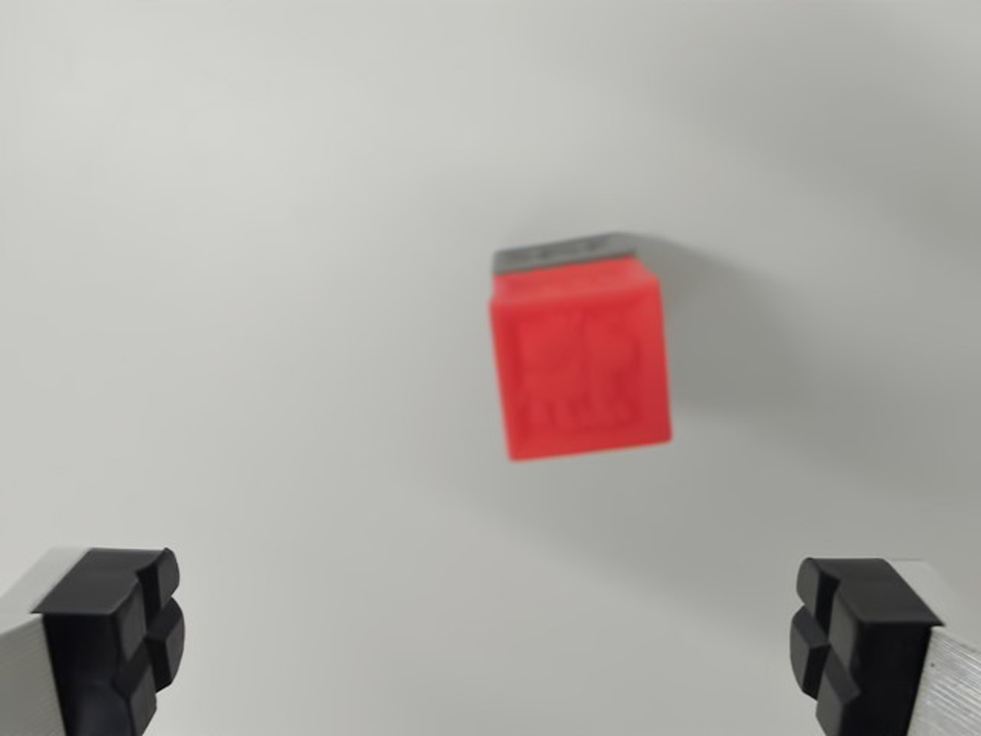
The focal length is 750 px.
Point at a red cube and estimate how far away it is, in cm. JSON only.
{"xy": [577, 321], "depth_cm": 24.5}
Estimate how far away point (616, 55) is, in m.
0.322
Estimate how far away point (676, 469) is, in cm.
36.7
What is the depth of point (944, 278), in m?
0.343
